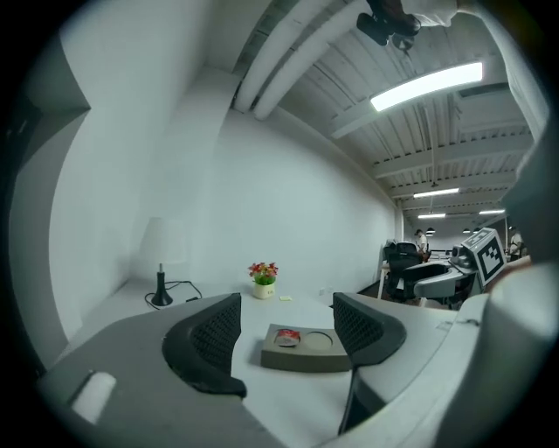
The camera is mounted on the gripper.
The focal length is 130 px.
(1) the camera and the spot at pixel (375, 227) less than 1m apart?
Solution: Nope.
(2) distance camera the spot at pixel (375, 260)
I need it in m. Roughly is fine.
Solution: 2.6
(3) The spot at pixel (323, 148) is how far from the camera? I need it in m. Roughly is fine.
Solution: 1.7
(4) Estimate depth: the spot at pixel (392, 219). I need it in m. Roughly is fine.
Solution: 3.2
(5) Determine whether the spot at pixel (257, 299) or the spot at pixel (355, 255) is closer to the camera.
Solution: spot at pixel (257, 299)
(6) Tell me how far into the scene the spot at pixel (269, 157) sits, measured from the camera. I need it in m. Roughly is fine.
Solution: 1.3
